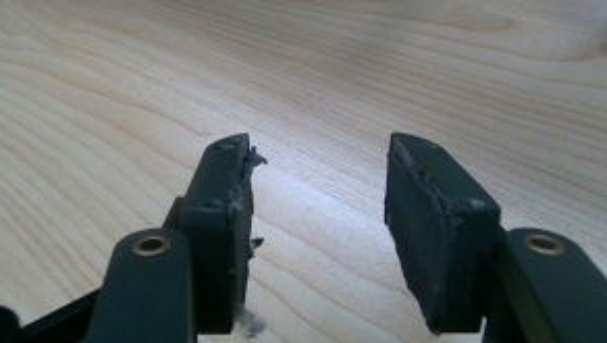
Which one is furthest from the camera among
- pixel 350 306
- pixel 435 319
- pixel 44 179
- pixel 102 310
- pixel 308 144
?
pixel 44 179

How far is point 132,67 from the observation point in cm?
21.8

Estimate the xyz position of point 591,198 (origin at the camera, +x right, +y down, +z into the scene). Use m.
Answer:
(0.088, 0.008, 0.142)

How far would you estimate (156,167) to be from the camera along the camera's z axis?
0.188m

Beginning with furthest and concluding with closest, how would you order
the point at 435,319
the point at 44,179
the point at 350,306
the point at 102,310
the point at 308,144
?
the point at 44,179 > the point at 308,144 > the point at 350,306 > the point at 435,319 > the point at 102,310

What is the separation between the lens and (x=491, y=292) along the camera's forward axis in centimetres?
7.5

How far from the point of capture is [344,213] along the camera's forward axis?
160mm

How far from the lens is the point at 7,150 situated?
0.215 m

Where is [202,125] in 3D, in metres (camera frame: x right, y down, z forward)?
(-0.043, -0.020, 0.191)

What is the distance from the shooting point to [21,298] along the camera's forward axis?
6.98 inches

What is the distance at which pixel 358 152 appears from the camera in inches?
6.61

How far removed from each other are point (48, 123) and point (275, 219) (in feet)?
0.434

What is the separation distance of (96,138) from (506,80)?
0.174 metres

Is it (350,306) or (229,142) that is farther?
(350,306)

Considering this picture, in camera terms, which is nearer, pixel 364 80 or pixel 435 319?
pixel 435 319

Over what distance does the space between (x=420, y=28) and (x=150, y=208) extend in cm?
13.2

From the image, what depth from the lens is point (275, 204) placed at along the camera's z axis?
16.7cm

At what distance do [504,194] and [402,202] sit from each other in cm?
7.1

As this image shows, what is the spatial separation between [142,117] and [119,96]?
21 millimetres

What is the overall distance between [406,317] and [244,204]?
8.0 cm

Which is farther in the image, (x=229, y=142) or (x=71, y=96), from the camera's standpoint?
(x=71, y=96)

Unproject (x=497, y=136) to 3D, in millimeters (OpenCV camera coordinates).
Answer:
(67, -12, 158)

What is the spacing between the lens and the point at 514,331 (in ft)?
0.224
